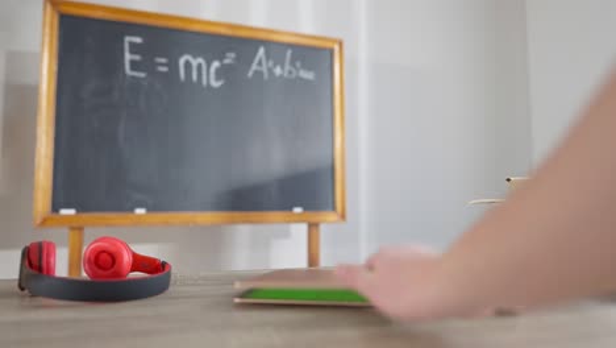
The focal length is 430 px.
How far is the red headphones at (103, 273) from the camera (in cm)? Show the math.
Opposite edges: (19, 268), (171, 268)
Real size: about 19.7 cm
Size in pixels = 171 - 19 = 152 px
Depth = focal length * real size / size in pixels = 430 * 19.7 / 152 = 55.7 cm
